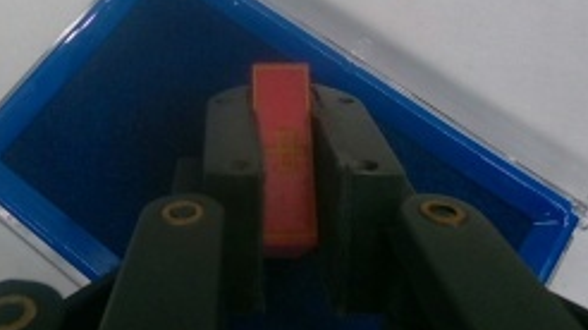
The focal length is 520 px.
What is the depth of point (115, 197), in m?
0.126
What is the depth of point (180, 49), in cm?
14.0
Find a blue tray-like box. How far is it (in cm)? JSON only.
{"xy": [68, 159], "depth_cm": 12.9}
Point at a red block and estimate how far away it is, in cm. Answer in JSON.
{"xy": [280, 82], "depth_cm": 10.4}
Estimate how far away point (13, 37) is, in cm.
15.7
